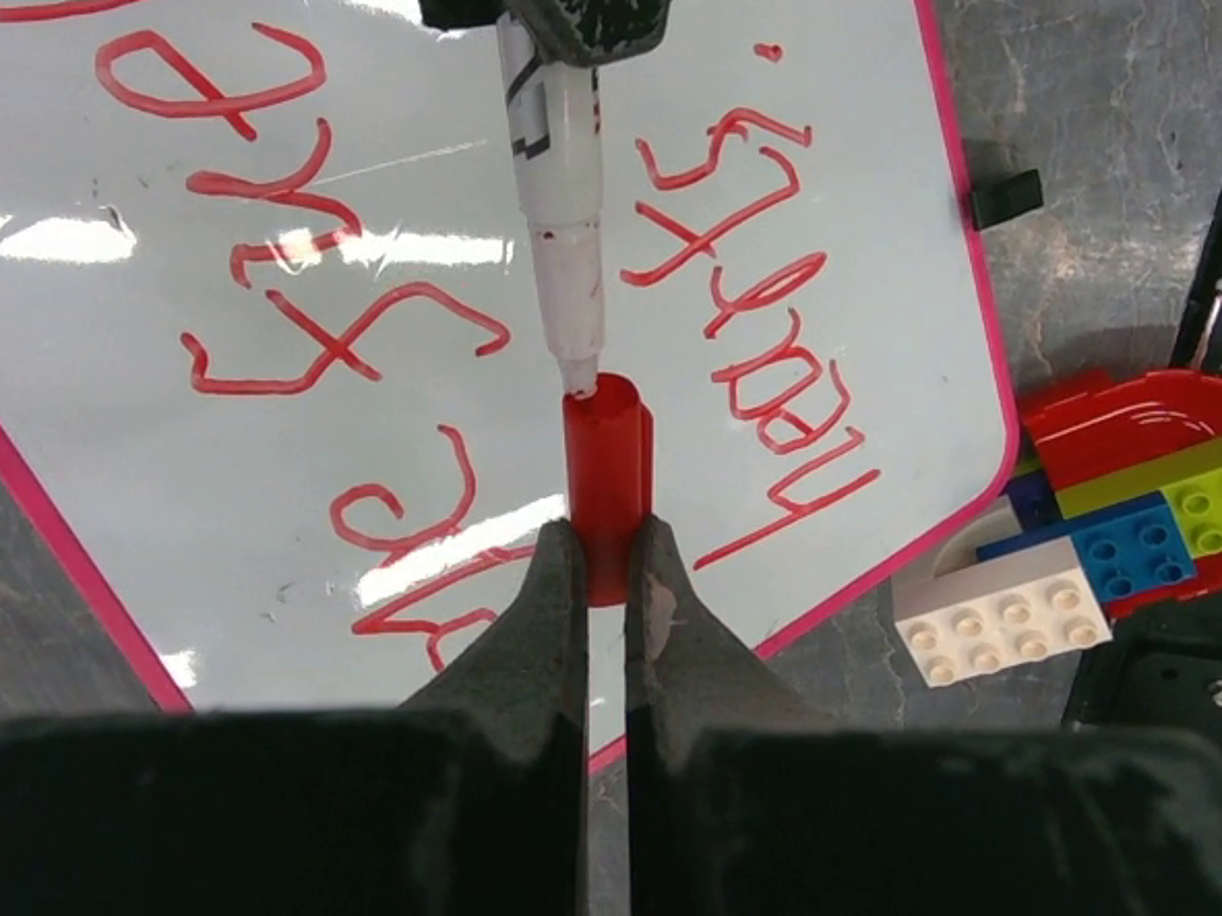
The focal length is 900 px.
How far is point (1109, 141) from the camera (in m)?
0.299
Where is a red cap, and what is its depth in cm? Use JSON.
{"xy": [604, 462], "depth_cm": 12.7}
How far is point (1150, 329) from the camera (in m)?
0.323
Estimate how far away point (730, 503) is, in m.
0.279
